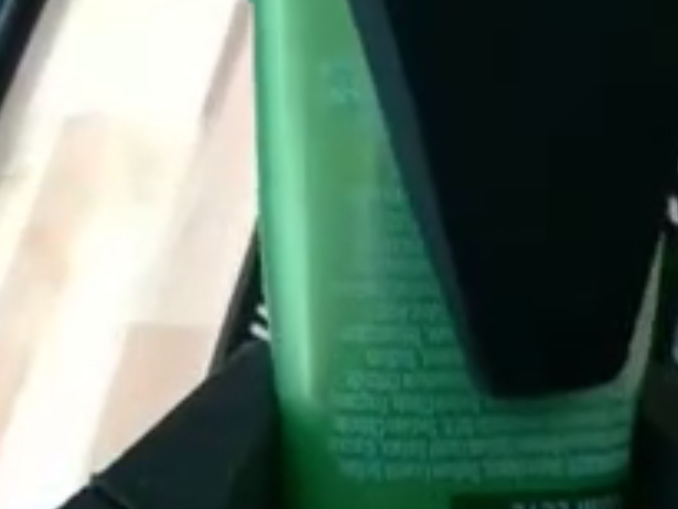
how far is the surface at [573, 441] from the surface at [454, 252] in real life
about 2 centimetres

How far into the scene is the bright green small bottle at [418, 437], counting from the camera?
about 9 centimetres

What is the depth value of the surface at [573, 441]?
about 9 centimetres

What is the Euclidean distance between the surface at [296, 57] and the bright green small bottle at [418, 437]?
about 3 centimetres

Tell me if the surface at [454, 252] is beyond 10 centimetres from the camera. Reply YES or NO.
NO

